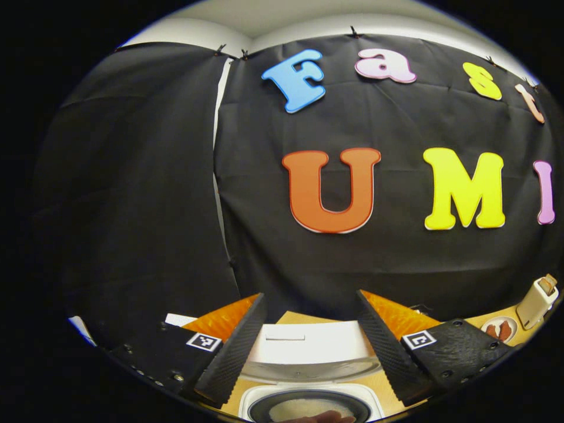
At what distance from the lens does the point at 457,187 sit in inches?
15.11

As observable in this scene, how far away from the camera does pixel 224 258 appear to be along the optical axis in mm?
735

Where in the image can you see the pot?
[307, 406]

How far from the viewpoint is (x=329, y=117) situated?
21.60 inches

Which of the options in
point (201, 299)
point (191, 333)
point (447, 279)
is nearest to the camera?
point (191, 333)

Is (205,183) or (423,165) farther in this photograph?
(205,183)

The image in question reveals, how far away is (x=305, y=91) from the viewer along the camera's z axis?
1.871 feet

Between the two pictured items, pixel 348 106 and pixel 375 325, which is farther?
pixel 348 106

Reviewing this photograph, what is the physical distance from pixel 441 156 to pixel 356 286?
570 millimetres

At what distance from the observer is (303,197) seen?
601mm

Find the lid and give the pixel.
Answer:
(307,346)

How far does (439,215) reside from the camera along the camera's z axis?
425 millimetres

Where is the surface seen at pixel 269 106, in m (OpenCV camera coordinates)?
(-0.071, -0.472, 0.638)

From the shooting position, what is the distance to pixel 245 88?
0.668 metres

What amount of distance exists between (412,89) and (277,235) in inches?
31.22

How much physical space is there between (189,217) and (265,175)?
0.337 m

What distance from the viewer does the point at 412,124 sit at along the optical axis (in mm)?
435

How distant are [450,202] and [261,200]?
64.0 cm

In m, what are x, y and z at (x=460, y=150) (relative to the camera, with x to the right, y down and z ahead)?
(0.567, -0.241, 0.370)
